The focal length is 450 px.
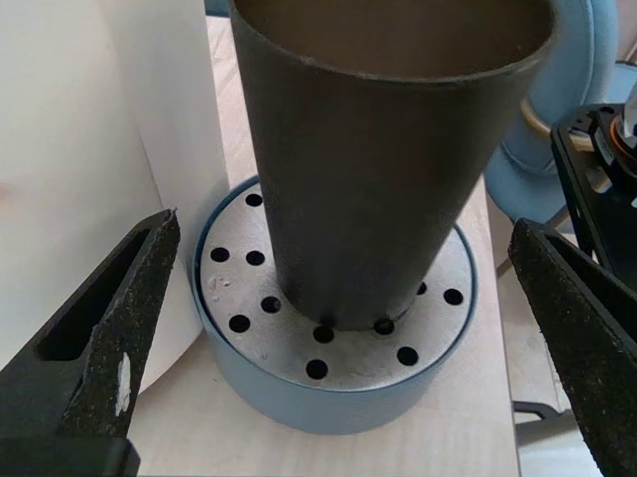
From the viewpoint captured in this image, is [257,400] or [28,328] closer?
[28,328]

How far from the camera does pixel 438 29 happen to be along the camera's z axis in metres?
0.131

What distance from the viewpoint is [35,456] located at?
5.9cm

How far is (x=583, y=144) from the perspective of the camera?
413 mm

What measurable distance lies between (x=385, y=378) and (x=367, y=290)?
1.51 inches

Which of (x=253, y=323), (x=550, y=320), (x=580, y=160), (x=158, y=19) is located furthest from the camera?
(x=580, y=160)

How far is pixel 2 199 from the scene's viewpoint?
0.097 m

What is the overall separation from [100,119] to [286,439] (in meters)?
0.150

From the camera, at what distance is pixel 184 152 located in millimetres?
167

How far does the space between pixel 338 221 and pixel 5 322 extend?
91mm

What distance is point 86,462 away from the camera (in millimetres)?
59

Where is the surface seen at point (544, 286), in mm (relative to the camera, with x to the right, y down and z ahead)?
(52, 11, 106)

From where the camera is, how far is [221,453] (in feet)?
0.624

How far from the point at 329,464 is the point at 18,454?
0.154 meters

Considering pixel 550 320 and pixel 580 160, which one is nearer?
pixel 550 320

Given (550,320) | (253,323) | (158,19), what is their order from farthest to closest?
1. (253,323)
2. (158,19)
3. (550,320)

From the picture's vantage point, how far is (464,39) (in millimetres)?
128

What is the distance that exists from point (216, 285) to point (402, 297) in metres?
0.075

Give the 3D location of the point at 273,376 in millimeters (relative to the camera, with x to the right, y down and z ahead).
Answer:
(-16, 50, 163)

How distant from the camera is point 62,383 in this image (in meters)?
0.071

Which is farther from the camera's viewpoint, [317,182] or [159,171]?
[159,171]

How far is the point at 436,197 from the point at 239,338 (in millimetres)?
94

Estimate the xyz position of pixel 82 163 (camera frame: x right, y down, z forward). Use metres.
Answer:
(-0.058, -0.019, 0.110)
